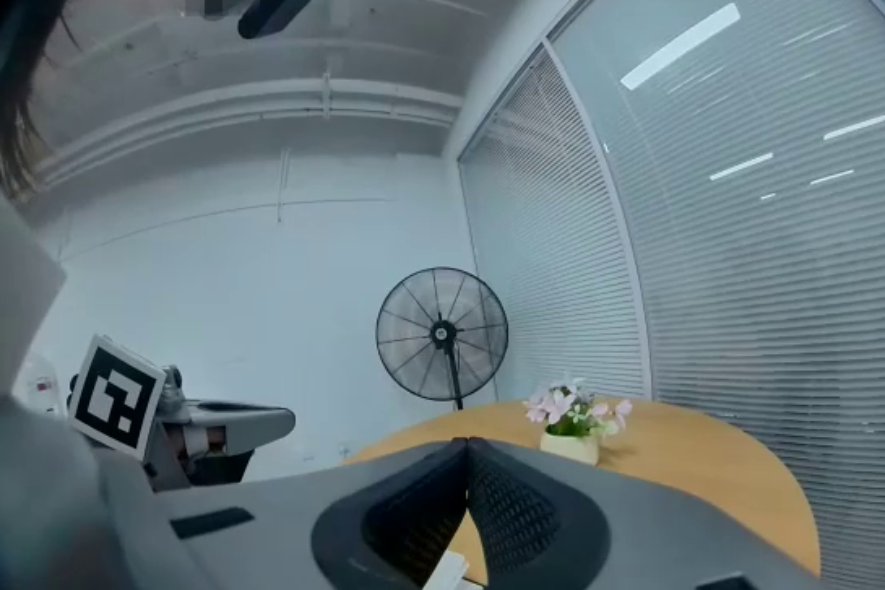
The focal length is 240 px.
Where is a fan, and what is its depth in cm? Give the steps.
Position in the image: (442, 335)
Endpoints: (395, 286), (488, 379)
Span in pixels = √((488 - 395)² + (379 - 286)²) = 132 px
Actual span ≈ 77.2 cm
Depth = focal length × actual span / span in pixels = 240 × 77.2 / 132 = 140.4 cm
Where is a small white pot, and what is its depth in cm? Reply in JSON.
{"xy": [583, 451], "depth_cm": 42.5}
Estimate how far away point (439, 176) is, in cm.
198.4
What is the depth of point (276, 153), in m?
1.466
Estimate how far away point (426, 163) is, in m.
1.957
